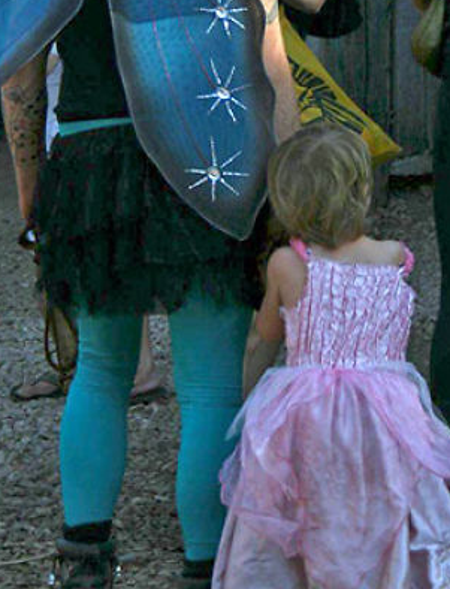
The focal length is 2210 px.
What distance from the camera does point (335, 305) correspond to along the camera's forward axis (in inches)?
147

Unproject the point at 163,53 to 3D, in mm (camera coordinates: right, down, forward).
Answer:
(-101, -400, 3638)

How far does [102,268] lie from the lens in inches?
149

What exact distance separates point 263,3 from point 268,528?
88 cm

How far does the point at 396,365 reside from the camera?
3.80m

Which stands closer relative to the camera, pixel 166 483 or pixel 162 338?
pixel 166 483

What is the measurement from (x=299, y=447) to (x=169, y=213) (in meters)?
0.45

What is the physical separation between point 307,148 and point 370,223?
12.5ft

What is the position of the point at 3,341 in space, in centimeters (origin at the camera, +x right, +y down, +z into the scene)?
(-66, 14, 654)

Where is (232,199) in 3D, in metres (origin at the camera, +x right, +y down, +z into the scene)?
(0.01, -0.16, 3.67)

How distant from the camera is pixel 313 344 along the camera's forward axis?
3.76m

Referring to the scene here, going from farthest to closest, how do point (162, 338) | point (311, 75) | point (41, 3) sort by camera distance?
point (162, 338)
point (311, 75)
point (41, 3)

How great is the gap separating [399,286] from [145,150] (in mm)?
508

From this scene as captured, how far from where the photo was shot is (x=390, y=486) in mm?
3667

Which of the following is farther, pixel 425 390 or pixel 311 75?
pixel 311 75

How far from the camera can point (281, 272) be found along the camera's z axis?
3.79 meters

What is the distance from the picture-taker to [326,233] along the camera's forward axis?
3763 mm

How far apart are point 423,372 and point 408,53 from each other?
2124 mm

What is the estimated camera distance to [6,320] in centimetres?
681

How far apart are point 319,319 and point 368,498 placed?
12.4 inches

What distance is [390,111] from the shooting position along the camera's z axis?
790 centimetres

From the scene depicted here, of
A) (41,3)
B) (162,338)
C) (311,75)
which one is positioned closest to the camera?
(41,3)

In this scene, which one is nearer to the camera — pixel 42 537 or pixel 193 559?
pixel 193 559
